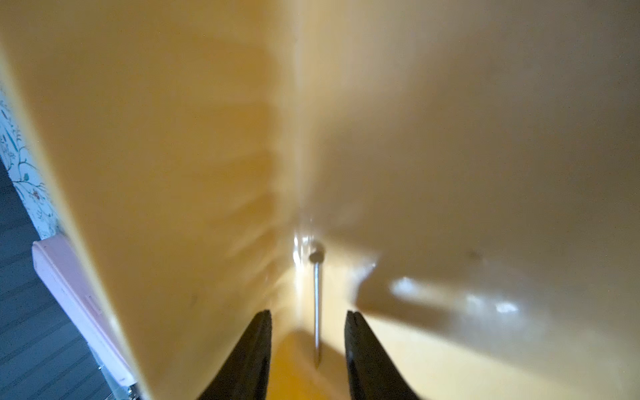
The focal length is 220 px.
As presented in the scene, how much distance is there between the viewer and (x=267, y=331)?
0.290ft

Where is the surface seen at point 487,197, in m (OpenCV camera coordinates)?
(0.049, 0.000, 0.062)

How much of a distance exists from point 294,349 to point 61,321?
0.628 metres

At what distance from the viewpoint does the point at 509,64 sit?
0.051 m

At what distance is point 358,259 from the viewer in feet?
0.290

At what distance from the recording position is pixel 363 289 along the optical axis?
9.2 centimetres

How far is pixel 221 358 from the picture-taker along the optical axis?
8.6 cm

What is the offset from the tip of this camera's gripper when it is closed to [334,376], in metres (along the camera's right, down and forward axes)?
(0.012, 0.040, 0.025)

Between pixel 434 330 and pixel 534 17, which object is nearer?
pixel 534 17

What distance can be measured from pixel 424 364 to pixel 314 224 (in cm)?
7.0

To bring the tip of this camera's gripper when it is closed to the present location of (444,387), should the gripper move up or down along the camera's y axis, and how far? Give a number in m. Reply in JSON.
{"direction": "down", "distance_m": 0.022}

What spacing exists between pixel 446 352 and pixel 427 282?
0.029 m

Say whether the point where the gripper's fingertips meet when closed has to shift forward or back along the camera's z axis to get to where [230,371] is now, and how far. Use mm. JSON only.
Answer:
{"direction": "back", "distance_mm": 32}

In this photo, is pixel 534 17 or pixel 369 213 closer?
pixel 534 17

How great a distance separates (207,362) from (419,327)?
0.262ft

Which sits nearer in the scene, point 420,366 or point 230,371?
point 230,371

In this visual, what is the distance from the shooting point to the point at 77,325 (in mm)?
298

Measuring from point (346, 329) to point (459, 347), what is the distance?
4.1 centimetres

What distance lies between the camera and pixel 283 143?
0.083 m

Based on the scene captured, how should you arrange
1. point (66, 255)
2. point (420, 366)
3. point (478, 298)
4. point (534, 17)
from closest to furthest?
1. point (534, 17)
2. point (478, 298)
3. point (420, 366)
4. point (66, 255)

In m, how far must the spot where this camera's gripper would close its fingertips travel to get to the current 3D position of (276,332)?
0.032

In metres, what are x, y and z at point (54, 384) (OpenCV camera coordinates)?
(-0.552, 0.381, 0.481)

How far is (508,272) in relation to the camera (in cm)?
6.5

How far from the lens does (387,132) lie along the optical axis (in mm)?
68

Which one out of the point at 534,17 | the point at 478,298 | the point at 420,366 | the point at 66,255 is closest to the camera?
the point at 534,17

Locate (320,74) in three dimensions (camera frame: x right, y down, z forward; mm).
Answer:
(3, -36, 71)
